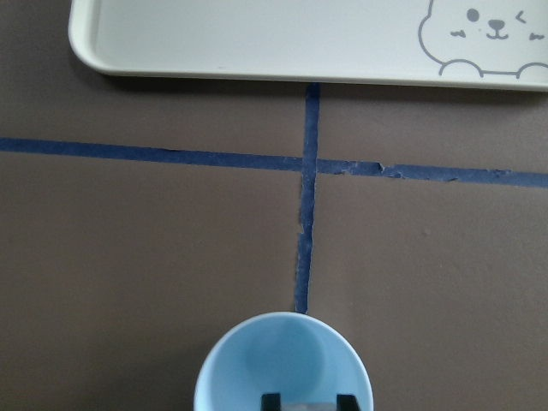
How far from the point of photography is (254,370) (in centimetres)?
24.0

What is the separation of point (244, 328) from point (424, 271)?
13.3 centimetres

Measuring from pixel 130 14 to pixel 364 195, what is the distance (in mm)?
214

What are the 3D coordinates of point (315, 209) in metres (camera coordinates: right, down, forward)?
(0.027, 0.004, 0.266)

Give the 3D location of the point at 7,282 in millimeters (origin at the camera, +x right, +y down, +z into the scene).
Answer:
(-178, 52, 262)

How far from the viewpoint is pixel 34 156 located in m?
0.28

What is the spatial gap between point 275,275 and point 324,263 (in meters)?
0.03

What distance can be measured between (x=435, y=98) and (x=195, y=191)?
0.18 m

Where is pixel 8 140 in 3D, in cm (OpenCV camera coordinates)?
(-18.7, -4.4, 27.7)

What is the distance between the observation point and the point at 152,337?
0.26 meters

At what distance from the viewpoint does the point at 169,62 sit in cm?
28.2

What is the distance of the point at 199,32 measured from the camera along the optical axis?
28.6 cm

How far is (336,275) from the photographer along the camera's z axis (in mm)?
259

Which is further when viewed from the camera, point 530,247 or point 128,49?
point 128,49

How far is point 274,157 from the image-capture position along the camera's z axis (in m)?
0.27

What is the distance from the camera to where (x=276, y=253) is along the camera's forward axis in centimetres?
26.2

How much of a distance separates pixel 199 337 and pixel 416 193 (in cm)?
17.2

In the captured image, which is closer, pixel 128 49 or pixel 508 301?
pixel 508 301

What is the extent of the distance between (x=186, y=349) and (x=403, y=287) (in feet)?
0.48

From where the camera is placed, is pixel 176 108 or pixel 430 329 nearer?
pixel 430 329

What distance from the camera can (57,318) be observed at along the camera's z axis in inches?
10.14
